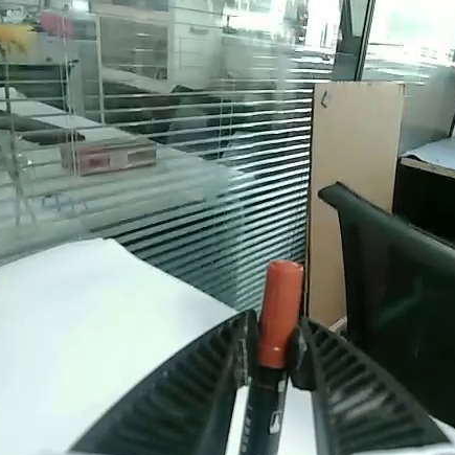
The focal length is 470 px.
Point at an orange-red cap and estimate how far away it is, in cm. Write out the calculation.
Pixel: (281, 294)
Edge pixels: (272, 368), (288, 260)
Size in the image = sqrt((288 - 272)**2 + (368 - 260)**2) = 109 px
Physical size ~ 3.1 cm
Distance from the camera = focal length * physical size / size in the image = 470 * 3.1 / 109 = 13.4 cm
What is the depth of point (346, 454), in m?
0.081
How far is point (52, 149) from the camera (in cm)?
65.9
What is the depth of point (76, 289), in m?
0.576
